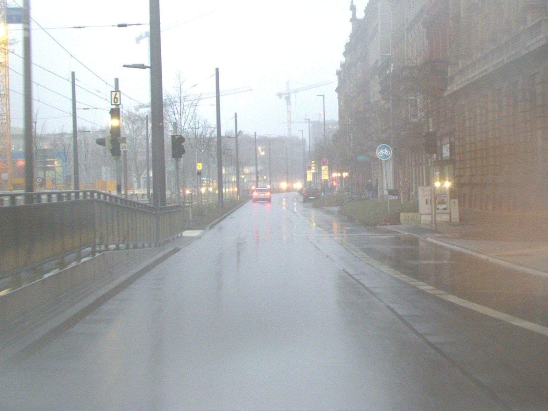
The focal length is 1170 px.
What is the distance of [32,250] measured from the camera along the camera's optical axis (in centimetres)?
1290

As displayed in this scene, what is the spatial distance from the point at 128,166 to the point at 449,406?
82.8ft

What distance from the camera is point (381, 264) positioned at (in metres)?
45.9

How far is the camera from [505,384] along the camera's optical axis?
913 cm

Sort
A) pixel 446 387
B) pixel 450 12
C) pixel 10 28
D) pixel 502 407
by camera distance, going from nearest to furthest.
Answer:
pixel 502 407 → pixel 446 387 → pixel 10 28 → pixel 450 12

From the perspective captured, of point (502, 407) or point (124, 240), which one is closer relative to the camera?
point (502, 407)

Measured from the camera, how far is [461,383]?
30.0ft

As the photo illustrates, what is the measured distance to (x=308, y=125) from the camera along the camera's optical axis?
4620 centimetres

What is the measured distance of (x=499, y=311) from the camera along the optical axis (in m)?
14.0

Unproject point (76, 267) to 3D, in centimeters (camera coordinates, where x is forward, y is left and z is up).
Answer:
(1549, 261, -81)

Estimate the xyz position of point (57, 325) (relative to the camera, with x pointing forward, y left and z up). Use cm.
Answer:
(1159, 213, -118)

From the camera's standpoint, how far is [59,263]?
15464 mm

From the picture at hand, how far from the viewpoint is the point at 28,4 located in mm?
14301

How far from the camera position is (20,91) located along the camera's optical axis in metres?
14.4

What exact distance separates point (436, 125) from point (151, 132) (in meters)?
16.1

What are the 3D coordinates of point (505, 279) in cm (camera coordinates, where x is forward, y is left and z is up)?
(1898, -375, -120)

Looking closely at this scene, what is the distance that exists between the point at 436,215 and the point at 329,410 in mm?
37623

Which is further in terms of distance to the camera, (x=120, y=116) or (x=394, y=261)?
(x=394, y=261)

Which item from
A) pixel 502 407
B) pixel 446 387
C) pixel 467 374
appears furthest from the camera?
pixel 467 374

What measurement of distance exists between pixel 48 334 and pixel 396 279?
1411 inches

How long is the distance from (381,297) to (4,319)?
35.7 metres

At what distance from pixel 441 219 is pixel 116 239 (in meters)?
27.2

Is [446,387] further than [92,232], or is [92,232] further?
[92,232]
